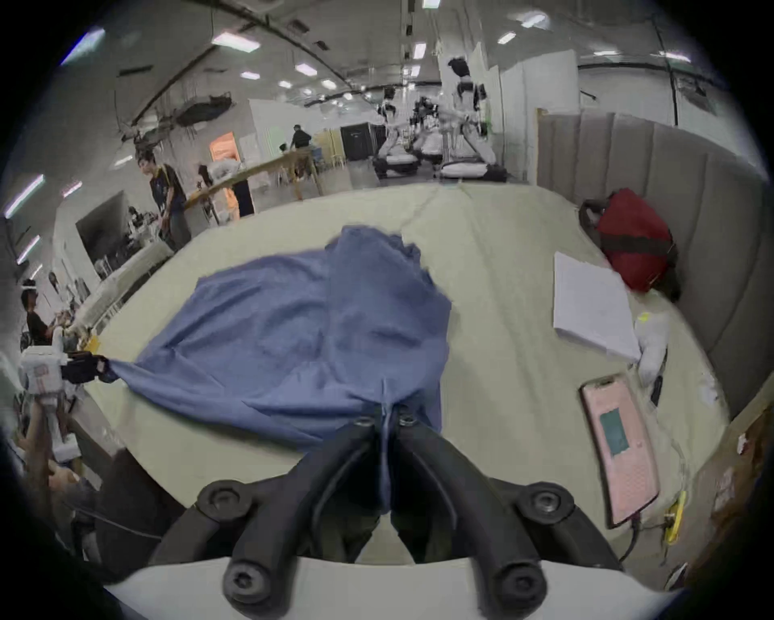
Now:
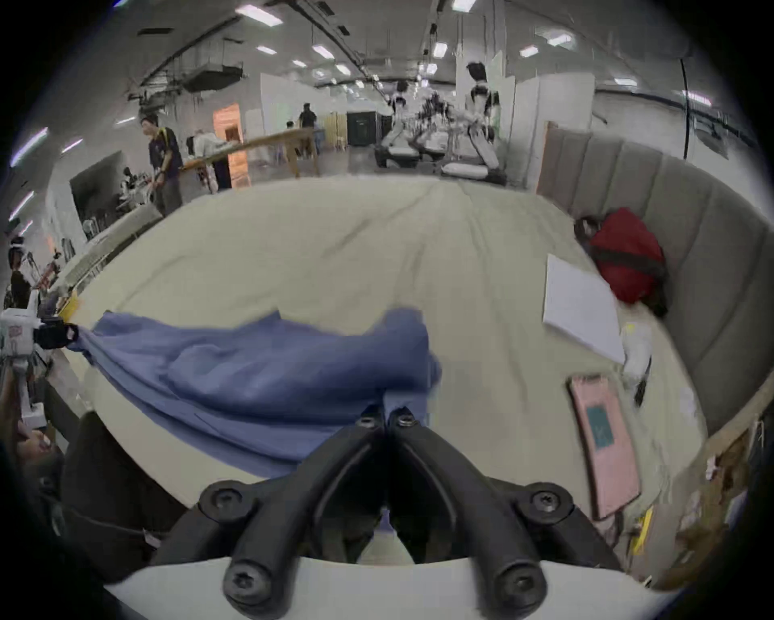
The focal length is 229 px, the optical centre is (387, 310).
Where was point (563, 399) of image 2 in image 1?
[576, 407]
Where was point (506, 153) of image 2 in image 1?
[502, 147]
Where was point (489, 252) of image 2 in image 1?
[494, 257]
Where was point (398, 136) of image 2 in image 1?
[394, 144]
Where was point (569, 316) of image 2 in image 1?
[579, 314]
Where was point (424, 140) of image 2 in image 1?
[420, 145]
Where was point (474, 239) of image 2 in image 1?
[479, 246]
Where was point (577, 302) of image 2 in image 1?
[587, 298]
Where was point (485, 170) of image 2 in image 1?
[484, 167]
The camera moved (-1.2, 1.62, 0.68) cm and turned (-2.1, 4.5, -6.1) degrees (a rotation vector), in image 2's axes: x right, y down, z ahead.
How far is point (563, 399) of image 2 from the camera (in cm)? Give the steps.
Match in image 1: (576, 407)
Lens distortion: too large to triangulate
Depth ≈ 17.8 cm
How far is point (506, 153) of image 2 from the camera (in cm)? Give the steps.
Match in image 1: (502, 147)
Lens distortion: too large to triangulate
Depth ≈ 282.9 cm
